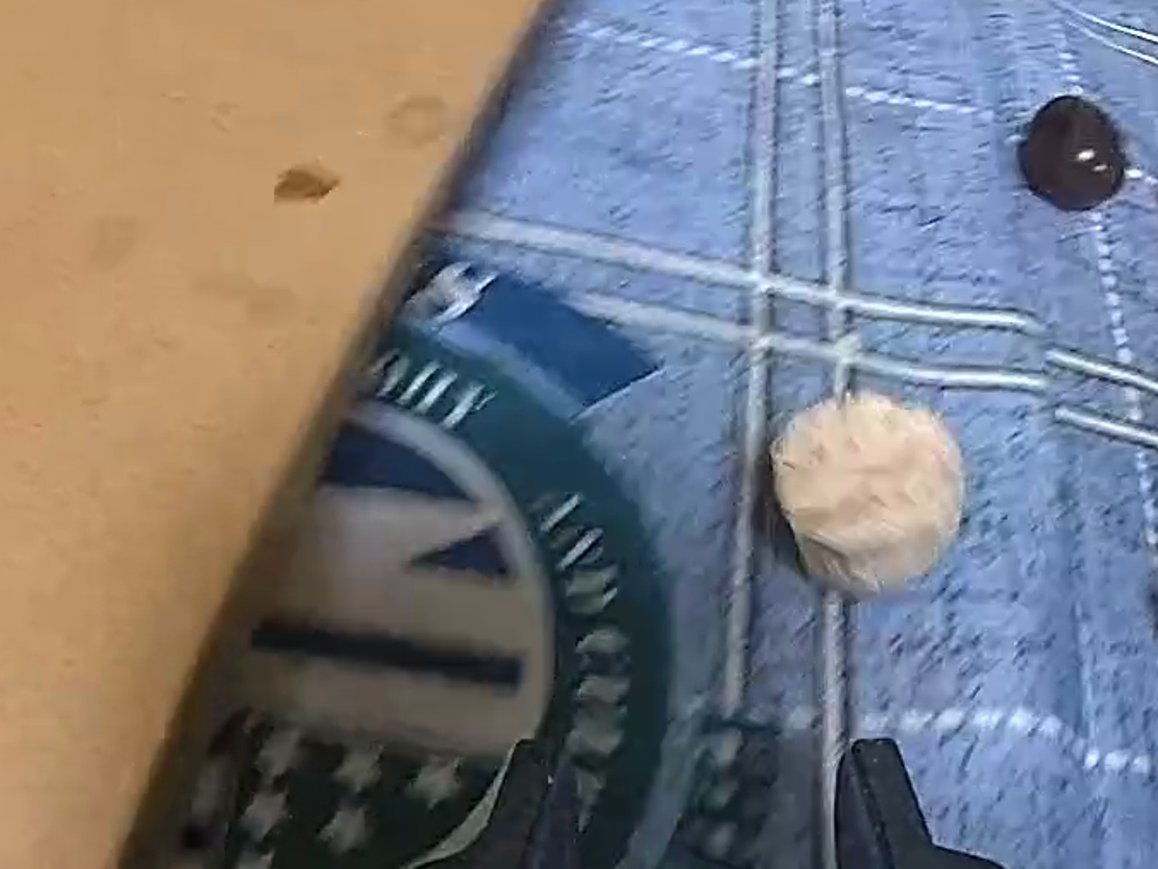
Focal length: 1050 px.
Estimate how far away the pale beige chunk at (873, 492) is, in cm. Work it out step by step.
Physical size ~ 3.1 cm
Edge pixels: (834, 394), (910, 582)
Apparent size = sqrt((910 - 834)**2 + (582 - 394)**2) = 203 px
Distance = focal length * physical size / apparent size = 1050 * 3.1 / 203 = 16.0 cm
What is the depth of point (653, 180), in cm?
20.4
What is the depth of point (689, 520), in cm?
16.7
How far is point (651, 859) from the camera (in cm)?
13.8
